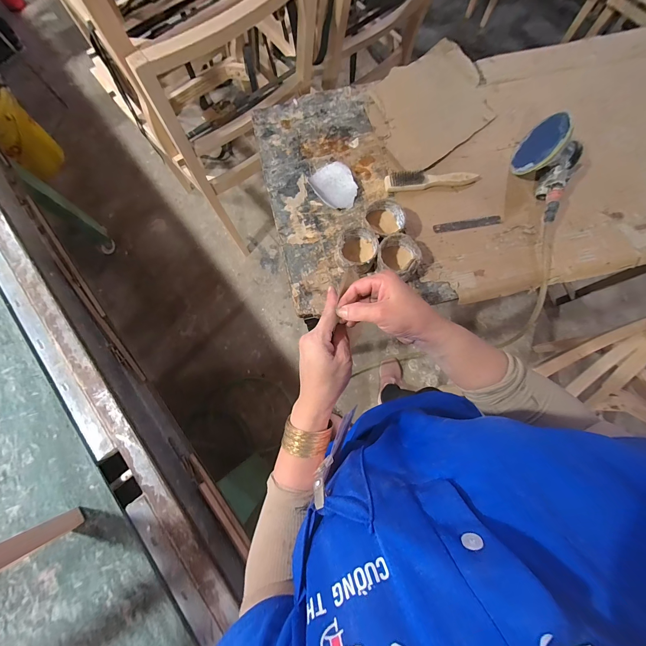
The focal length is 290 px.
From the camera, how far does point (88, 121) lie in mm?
1743

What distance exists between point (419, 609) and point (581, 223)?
0.761 metres

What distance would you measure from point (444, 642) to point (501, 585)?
40 mm

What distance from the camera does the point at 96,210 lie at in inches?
61.31

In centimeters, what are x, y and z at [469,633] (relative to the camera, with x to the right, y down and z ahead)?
(7.2, 15.2, 14.0)

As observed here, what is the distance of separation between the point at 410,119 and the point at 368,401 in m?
1.047

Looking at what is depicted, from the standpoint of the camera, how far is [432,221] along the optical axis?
1.983 feet

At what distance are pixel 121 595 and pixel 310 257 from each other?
2.420ft

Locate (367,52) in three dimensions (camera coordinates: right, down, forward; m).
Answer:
(0.276, -1.700, 1.790)

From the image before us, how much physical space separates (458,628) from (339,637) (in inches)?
2.72

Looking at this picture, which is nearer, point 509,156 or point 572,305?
point 509,156

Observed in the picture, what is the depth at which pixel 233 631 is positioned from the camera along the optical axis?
243mm

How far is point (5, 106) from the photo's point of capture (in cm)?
136.9

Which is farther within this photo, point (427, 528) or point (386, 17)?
point (386, 17)

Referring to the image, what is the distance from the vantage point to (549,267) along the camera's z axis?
575 mm

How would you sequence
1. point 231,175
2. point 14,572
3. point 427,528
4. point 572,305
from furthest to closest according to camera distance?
point 572,305 > point 231,175 > point 14,572 > point 427,528

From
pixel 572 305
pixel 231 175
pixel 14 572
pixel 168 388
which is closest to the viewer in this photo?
pixel 14 572

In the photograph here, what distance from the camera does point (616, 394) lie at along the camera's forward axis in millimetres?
850

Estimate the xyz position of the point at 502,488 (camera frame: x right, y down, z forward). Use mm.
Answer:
(122, 112, 193)

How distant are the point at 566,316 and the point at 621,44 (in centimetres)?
114.6

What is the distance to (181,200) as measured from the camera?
1584mm

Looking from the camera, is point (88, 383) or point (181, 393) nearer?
point (88, 383)

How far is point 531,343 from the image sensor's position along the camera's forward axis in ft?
4.640
